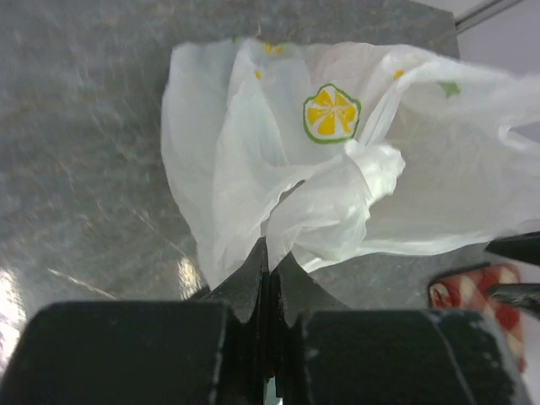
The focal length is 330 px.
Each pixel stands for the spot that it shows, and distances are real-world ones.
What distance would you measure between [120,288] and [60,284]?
53 millimetres

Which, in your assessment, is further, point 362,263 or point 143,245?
point 362,263

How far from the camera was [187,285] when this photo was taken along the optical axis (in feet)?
1.21

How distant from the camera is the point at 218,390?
0.108 ft

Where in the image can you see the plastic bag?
(337,160)

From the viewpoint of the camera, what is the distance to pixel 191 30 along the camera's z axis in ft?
1.28

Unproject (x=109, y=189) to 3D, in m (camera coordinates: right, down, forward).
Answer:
(-0.169, -0.015, 0.336)

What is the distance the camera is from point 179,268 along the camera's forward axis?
1.201 ft

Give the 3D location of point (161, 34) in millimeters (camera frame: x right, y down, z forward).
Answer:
(-129, -193, 373)

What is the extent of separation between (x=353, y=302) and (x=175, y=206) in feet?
0.97

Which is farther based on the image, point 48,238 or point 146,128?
point 146,128

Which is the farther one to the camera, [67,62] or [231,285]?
[67,62]

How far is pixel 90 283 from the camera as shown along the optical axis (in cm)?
32.2

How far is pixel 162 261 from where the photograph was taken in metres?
0.36

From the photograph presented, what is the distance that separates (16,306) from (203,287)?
0.567 ft

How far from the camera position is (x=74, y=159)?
32.2 cm

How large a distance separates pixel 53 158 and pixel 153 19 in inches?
7.44

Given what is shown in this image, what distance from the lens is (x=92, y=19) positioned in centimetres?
33.8
